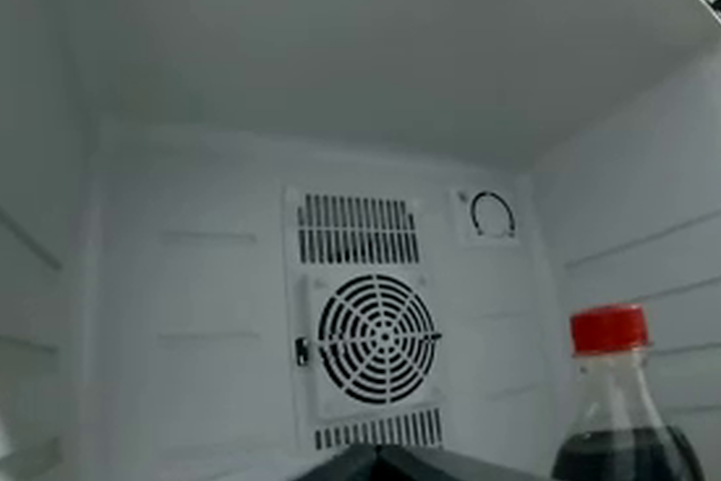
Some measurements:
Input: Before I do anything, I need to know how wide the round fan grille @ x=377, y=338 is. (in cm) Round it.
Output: 8 cm.
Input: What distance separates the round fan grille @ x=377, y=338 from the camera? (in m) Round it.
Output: 0.24 m.
